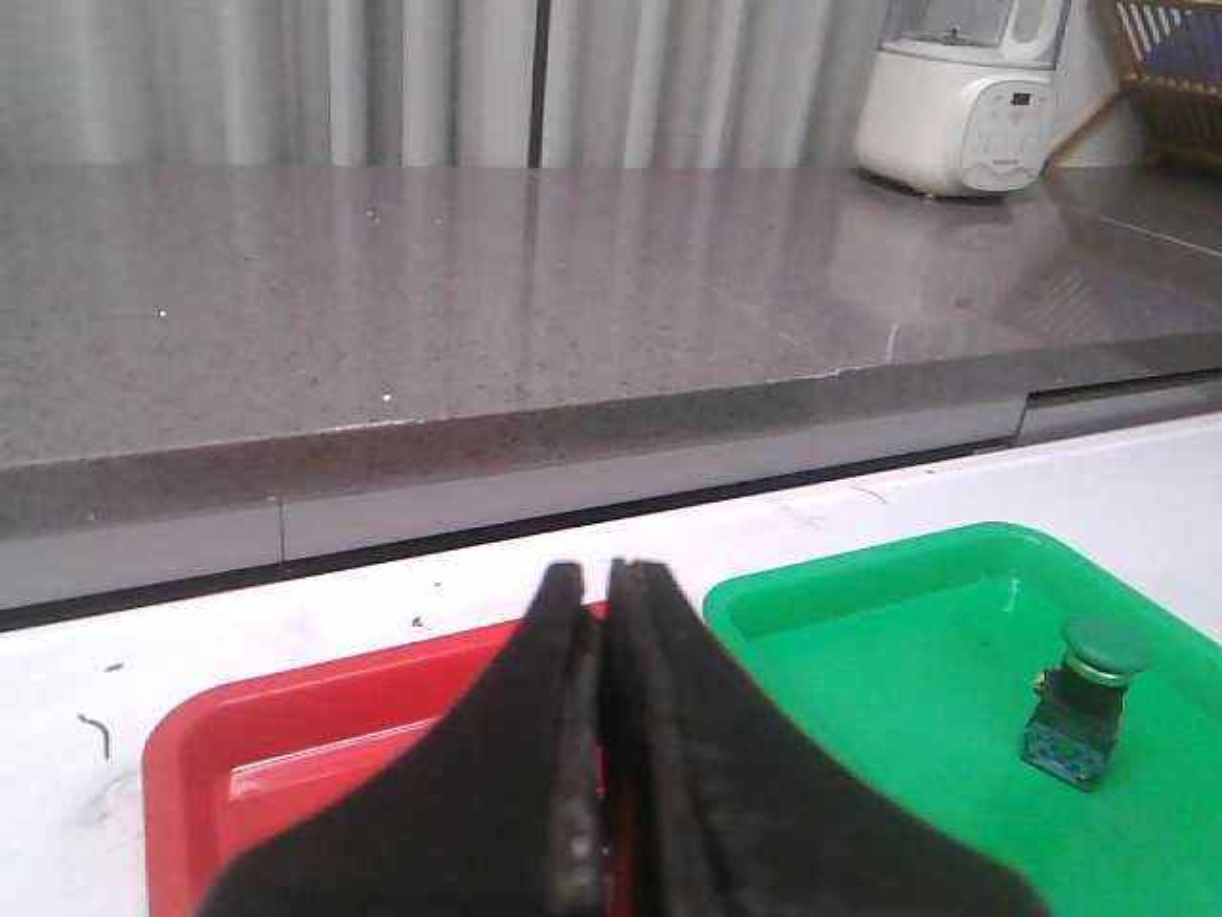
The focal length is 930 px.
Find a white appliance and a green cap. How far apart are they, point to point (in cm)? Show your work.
White appliance: pixel (961, 100), depth ≈ 115.9 cm
Green cap: pixel (1110, 648), depth ≈ 42.5 cm
Offset across the image ≈ 53.3 cm
Depth offset = 115.9 - 42.5 = 73.4 cm
Total distance = √(offset across the image² + depth offset²) = √(53.3² + 73.4²) = 90.7 cm
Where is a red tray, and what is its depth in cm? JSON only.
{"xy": [260, 753], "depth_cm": 41.7}
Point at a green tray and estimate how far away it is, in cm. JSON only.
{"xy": [905, 650], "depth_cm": 52.1}
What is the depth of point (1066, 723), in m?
0.435
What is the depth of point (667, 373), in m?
0.620
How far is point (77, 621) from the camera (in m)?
0.494
